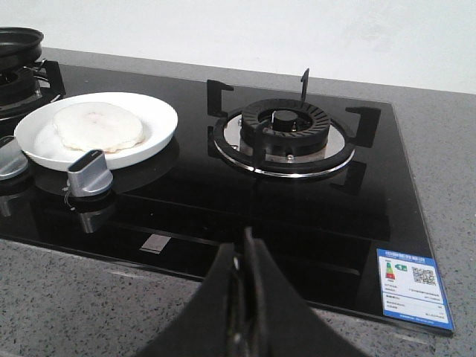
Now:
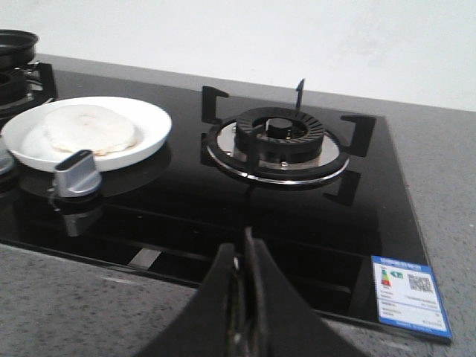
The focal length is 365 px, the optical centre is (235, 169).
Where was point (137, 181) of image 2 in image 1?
[148, 177]
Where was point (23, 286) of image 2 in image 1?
[45, 285]
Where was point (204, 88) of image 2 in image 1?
[208, 81]
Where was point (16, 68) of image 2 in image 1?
[24, 67]
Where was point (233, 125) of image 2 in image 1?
[239, 117]
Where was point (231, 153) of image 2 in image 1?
[238, 147]
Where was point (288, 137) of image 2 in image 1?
[293, 130]
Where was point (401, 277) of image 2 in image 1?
[405, 270]
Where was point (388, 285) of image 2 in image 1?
[392, 279]
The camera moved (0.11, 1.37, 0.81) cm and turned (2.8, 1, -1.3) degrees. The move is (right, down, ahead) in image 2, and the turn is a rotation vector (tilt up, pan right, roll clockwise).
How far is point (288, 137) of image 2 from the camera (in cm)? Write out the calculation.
Same point in image 1: (293, 130)
Lens distortion: small
With the camera's turn undone = (293, 130) rotated by (-2.8, -1, 1.3) degrees = (287, 149)
Parallax in y = 149 - 137 = 12 px
Pixels from centre = 149 - 169 = -20 px
Depth = (focal length * move down - pixels from centre * move ahead) / parallax = (365 * 1.37 - (-20) * 0.81) / 12 = (500.05 - (-16.2)) / 12 = 516.25 / 12 = 43.0 cm
